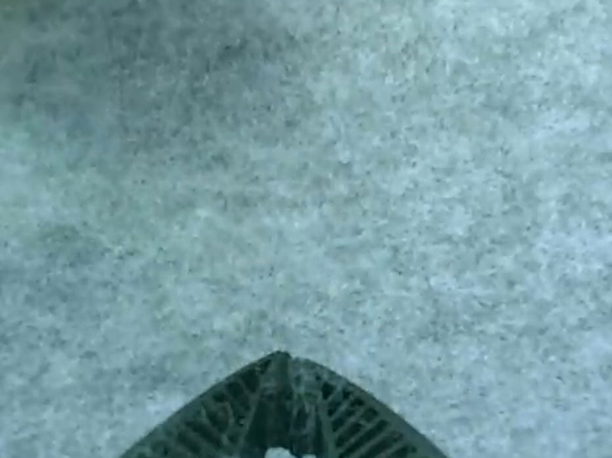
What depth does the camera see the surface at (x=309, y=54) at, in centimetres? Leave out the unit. 15.6
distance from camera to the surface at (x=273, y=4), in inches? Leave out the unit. 6.3
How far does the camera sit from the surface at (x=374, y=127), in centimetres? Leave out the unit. 15.0
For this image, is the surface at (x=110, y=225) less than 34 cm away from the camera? Yes.
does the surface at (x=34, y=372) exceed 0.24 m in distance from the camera No.
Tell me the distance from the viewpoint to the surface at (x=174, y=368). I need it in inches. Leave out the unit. 5.6
